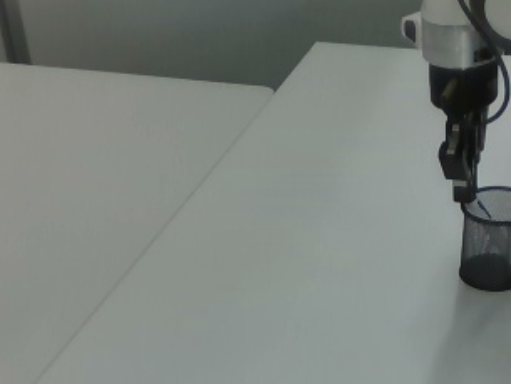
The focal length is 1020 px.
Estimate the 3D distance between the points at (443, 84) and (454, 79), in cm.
1.4
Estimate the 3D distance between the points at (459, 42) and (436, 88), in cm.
6.7
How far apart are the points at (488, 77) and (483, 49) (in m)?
0.040
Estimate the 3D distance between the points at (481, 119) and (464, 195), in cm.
9.0
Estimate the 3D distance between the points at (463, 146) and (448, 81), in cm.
8.3
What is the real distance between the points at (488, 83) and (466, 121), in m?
0.048
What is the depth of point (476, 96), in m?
1.106
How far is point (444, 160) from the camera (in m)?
1.134
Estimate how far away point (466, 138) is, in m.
1.138
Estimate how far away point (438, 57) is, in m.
1.086
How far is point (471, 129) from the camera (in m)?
1.145
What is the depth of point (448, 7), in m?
1.048
